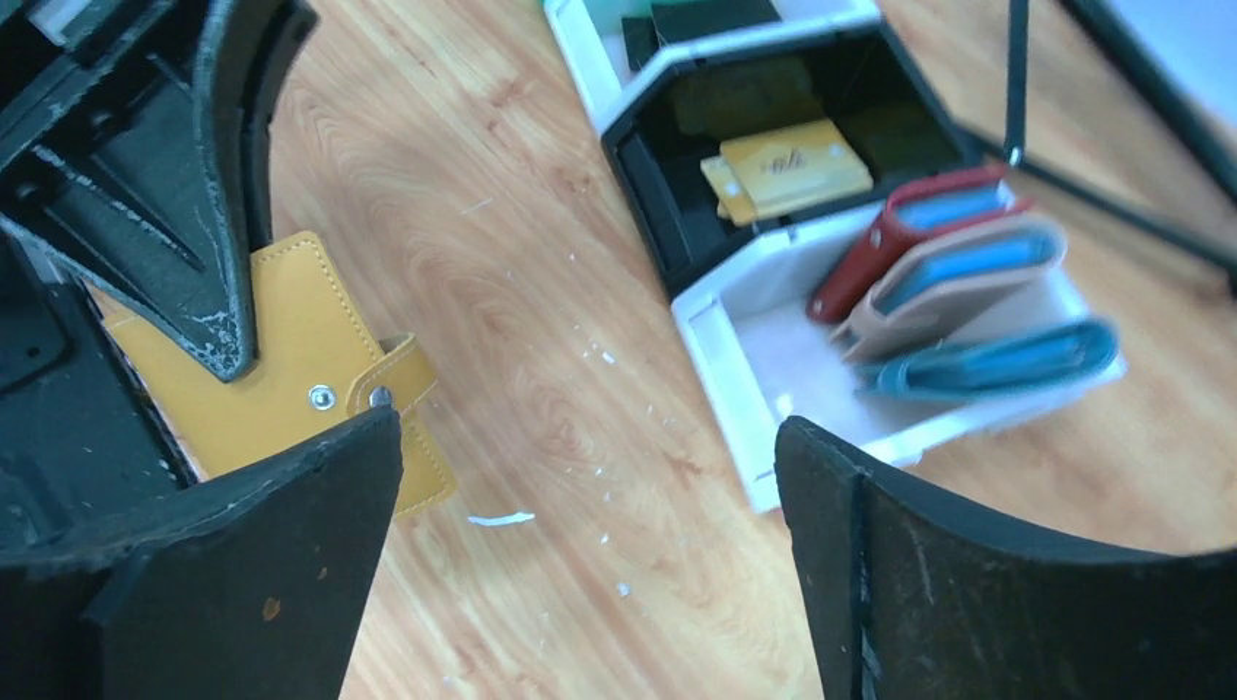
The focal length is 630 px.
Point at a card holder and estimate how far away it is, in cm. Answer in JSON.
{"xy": [972, 266], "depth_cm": 28.2}
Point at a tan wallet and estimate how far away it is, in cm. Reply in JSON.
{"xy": [328, 372], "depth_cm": 20.5}
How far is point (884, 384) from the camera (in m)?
0.31
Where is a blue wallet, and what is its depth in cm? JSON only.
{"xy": [1058, 356], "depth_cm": 26.9}
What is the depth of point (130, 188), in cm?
18.2
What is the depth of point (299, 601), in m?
0.10
